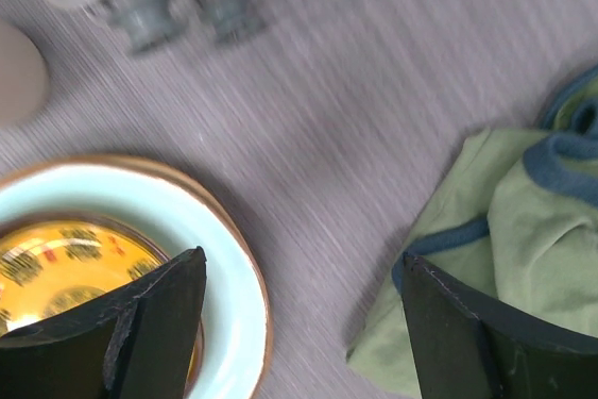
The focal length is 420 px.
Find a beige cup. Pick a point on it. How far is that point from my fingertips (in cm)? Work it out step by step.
Where the fingertips would meet: at (301, 262), depth ≈ 14.9 cm
Beige cup: at (6, 68), depth ≈ 20.5 cm
Forward = object depth − fingertip depth = 20.5 − 14.9 = 5.6 cm
Right of the fingertips ≈ -14.8 cm
Down from the fingertips ≈ -8.9 cm
Total distance = √(forward² + right² + down²) = √(5.6² + (-14.8)² + (-8.9)²) = 18.2 cm
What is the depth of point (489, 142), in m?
0.25
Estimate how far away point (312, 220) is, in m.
0.27
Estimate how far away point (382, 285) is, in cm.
26.6
